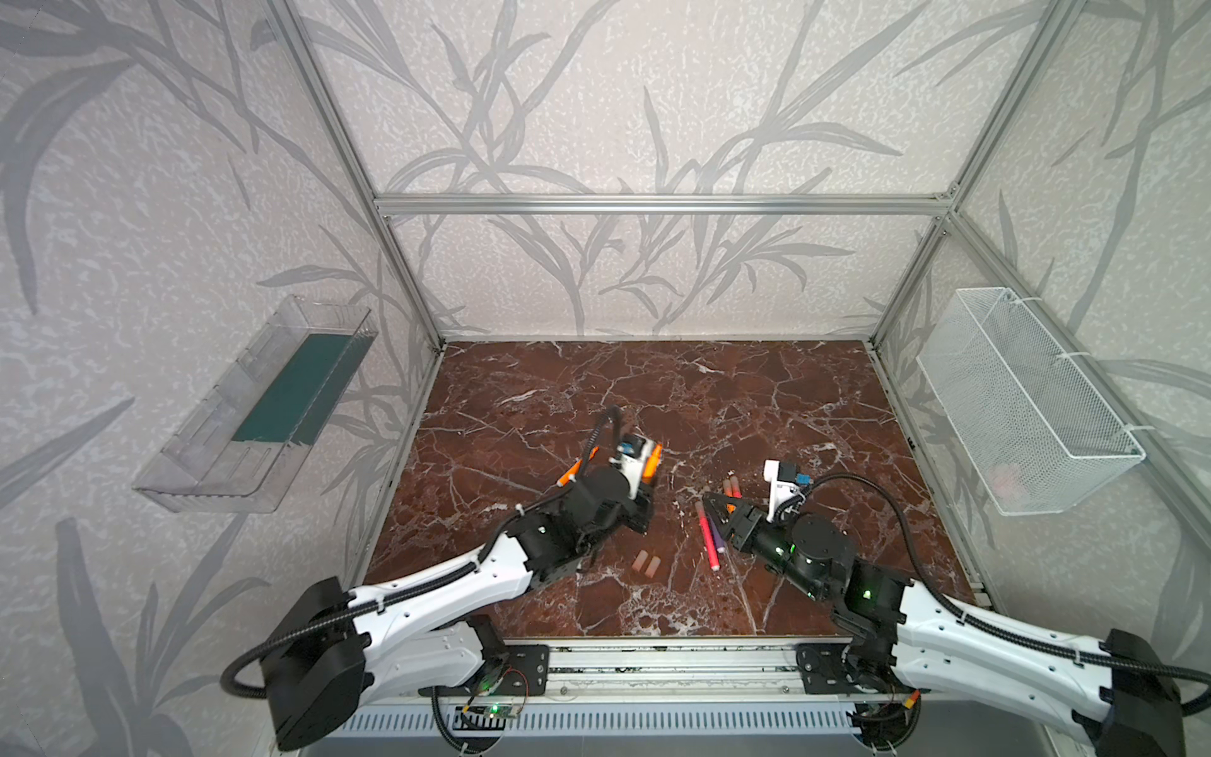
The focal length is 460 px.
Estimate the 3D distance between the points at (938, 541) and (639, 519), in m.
0.621
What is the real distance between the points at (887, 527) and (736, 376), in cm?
46.1
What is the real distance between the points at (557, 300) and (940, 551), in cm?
99.5
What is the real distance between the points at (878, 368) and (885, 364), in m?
0.056
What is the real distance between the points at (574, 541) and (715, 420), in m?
0.566
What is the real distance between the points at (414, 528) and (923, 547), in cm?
98.6
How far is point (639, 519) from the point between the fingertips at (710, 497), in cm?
12.8
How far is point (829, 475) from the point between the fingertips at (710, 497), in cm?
18.4
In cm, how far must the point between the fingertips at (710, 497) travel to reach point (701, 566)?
19.7
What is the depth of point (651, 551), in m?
0.879
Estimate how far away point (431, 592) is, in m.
0.469
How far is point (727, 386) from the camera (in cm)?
114.6
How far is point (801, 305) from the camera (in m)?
1.214
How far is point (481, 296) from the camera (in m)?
1.172
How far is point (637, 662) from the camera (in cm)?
76.2
